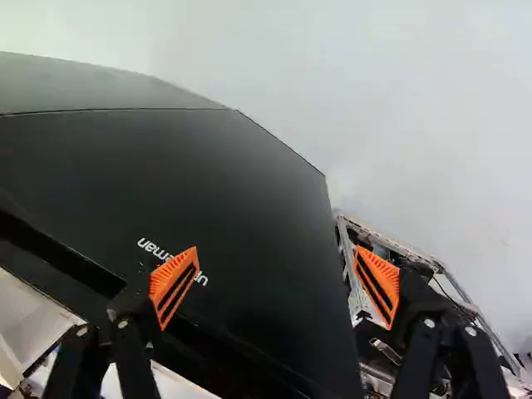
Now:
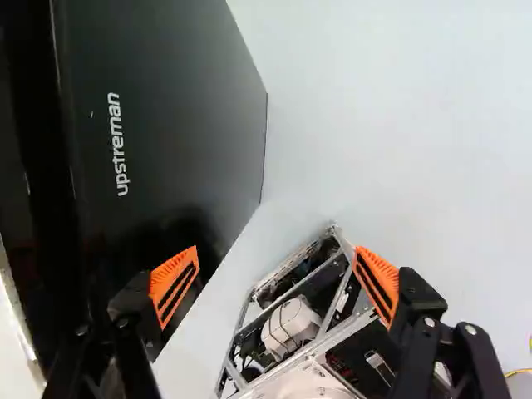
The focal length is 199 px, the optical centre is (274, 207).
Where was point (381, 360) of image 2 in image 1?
[385, 344]
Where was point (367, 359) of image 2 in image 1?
[372, 344]
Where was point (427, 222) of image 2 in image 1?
[440, 184]
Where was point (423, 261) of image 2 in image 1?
[445, 223]
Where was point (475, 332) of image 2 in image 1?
on the gripper
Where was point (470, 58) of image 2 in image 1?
out of view
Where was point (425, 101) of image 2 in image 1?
[402, 59]
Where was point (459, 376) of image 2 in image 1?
on the gripper
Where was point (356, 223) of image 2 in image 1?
[362, 204]
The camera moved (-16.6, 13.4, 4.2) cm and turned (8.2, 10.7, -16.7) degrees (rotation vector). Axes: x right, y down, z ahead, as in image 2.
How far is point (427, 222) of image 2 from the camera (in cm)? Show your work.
In image 1: (440, 184)
Lens distortion: small
With the camera's turn undone = (440, 184) rotated by (-8.2, -10.7, 16.7) degrees = (382, 251)
Disparity in x = 382 - 427 = -45 px
Pixels from centre = 382 - 274 = 108 px
Depth = (focal length · move right - pixels from centre · move ahead) / disparity = (199 · (-16.6) - 108 · 4.2) / (-45) = (-3303.4 - 453.6) / (-45) = -3757 / (-45) = 83.5 cm
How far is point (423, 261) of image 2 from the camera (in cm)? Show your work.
In image 1: (445, 223)
Lens distortion: small
With the camera's turn undone = (445, 223) rotated by (-8.2, -10.7, 16.7) degrees = (380, 288)
Disparity in x = 380 - 423 = -43 px
Pixels from centre = 380 - 274 = 106 px
Depth = (focal length · move right - pixels from centre · move ahead) / disparity = (199 · (-16.6) - 106 · 4.2) / (-43) = (-3303.4 - 445.2) / (-43) = -3748.6 / (-43) = 87.2 cm
